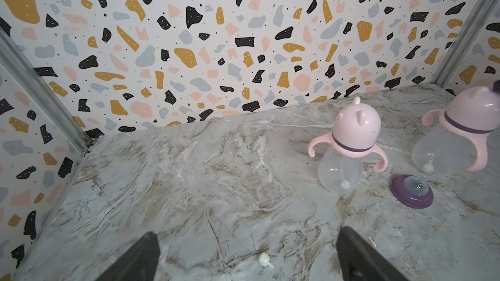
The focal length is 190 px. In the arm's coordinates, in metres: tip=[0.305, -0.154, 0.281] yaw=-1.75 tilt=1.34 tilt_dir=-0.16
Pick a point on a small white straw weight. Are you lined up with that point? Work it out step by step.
Small white straw weight: at (262, 259)
Spot straight below the gripper: below the picture
Gap right in the picture ≈ 0.016 m
Gap up in the picture ≈ 0.076 m
Picture right, in the arm's axes = (cos(yaw), sin(yaw)) = (cos(-1.75), sin(-1.75)) = (-0.178, -0.984)
Picture up, in the arm's axes = (-sin(yaw), cos(yaw)) = (0.984, -0.178)
Move = gap right × picture right + gap up × picture up = 0.016 × (-0.178, -0.984) + 0.076 × (0.984, -0.178) = (0.072, -0.029) m
Target = tip + move = (0.305, -0.154) + (0.072, -0.029) = (0.377, -0.183) m
Distance to move = √(0.072² + (-0.029)²) = 0.078 m
Lined up (within 0.02 m)? 0.078 ≥ 0.02, so no
